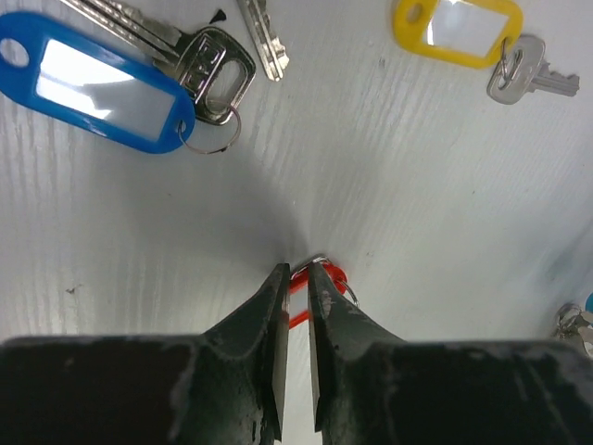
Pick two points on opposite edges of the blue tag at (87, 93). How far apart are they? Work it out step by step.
Actual size: about 2.2 cm
Endpoints: (76, 124), (106, 46)
Apparent size = sqrt((106 - 76)^2 + (124 - 46)^2) = 84 px
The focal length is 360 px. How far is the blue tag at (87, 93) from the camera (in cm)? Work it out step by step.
Distance = focal length * actual size / apparent size = 360 * 2.2 / 84 = 9.4 cm
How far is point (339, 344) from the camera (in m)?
0.07
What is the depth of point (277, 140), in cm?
12.0
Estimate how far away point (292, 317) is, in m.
0.17
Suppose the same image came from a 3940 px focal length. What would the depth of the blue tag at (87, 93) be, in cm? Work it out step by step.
Distance = focal length * actual size / apparent size = 3940 * 2.2 / 84 = 103.2 cm
